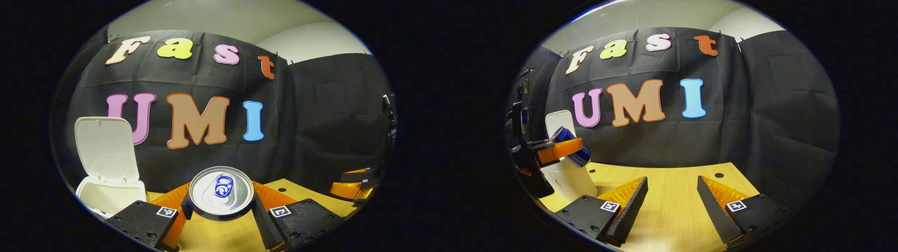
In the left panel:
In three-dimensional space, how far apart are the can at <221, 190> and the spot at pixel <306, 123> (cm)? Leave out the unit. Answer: 87.4
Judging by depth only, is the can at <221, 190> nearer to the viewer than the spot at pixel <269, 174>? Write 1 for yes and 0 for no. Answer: 1
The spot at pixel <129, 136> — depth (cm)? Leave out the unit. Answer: 19.4
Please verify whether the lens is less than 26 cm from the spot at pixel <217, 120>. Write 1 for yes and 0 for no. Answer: 0
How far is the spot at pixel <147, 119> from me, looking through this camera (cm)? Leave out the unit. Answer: 48.3
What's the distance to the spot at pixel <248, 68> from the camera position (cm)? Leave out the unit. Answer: 69.5
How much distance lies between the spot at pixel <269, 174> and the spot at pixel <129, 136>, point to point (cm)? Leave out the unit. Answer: 86.8
